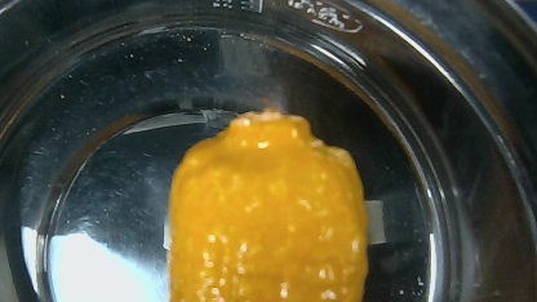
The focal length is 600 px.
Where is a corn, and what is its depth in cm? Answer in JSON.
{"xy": [267, 214], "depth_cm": 12.0}
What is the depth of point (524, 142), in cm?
15.7
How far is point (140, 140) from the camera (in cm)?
24.7
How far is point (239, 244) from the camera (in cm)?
11.9
